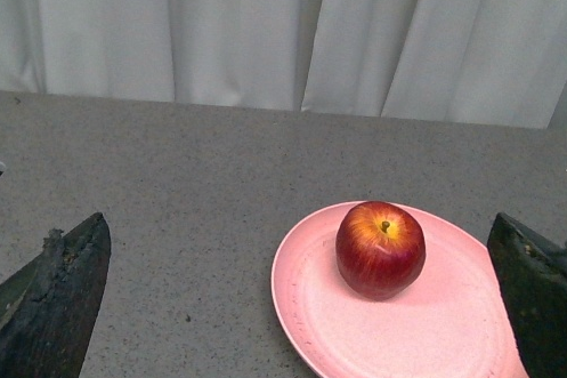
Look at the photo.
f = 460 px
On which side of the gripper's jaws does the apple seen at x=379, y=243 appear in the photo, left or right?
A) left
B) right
B
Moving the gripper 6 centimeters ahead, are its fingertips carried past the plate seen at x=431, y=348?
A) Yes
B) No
B
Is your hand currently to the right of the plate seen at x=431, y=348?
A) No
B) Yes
A
